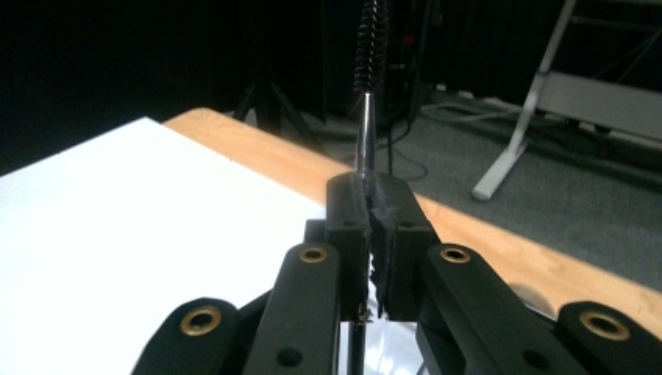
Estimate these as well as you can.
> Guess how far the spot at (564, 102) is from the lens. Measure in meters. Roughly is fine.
Approximately 1.32 m.
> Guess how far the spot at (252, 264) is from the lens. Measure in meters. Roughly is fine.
Approximately 0.30 m.
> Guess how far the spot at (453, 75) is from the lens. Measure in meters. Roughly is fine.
Approximately 2.02 m.
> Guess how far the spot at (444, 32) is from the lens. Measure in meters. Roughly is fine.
Approximately 1.91 m.
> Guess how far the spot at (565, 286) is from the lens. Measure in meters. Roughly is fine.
Approximately 0.31 m.
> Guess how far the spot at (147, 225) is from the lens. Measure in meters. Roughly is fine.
Approximately 0.34 m.
